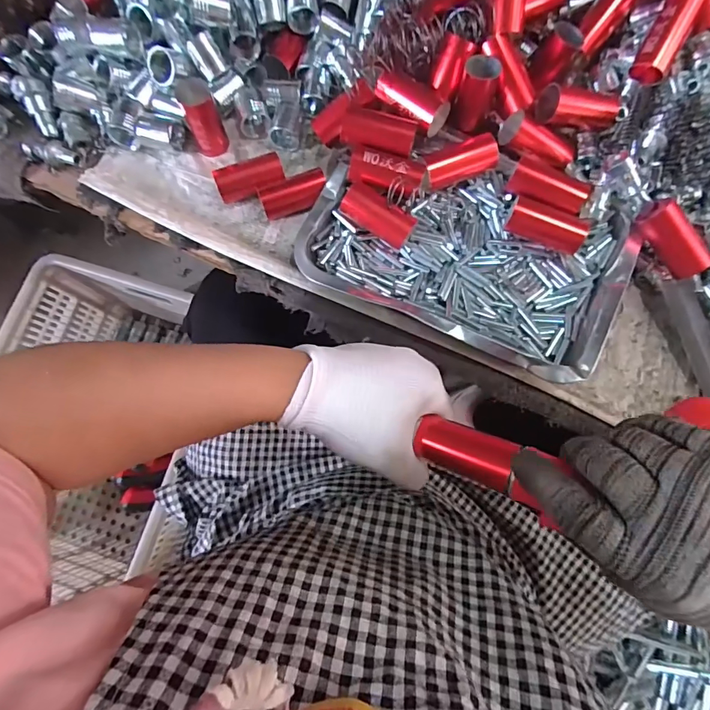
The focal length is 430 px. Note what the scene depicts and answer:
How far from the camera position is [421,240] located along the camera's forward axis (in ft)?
1.226

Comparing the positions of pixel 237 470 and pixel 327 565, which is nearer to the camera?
pixel 327 565

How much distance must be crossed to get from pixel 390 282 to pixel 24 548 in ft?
0.957

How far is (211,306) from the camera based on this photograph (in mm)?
540

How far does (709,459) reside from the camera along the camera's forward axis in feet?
0.626

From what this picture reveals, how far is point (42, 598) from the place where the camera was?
193 mm

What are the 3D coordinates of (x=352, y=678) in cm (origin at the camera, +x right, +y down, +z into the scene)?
(-0.1, 13.7, 18.2)

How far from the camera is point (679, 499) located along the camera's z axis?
0.606 ft

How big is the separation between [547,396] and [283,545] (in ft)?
0.780

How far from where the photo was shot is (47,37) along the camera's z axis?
401 mm

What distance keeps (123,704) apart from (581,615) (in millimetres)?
456

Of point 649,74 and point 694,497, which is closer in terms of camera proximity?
point 694,497

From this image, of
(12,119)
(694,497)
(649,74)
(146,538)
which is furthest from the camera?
(146,538)

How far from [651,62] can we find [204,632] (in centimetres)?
51.3

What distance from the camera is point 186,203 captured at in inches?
15.65

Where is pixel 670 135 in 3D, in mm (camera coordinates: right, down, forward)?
(257, -179, 349)

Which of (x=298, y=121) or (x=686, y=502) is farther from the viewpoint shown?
(x=298, y=121)

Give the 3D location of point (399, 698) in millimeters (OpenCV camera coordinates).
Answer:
(18, 138, 172)

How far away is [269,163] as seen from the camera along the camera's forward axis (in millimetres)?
379

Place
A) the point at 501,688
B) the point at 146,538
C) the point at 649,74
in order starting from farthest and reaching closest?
the point at 146,538
the point at 649,74
the point at 501,688

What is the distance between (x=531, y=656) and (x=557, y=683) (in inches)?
0.61

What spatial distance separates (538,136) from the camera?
0.362 m

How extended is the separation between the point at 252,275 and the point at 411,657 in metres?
0.302
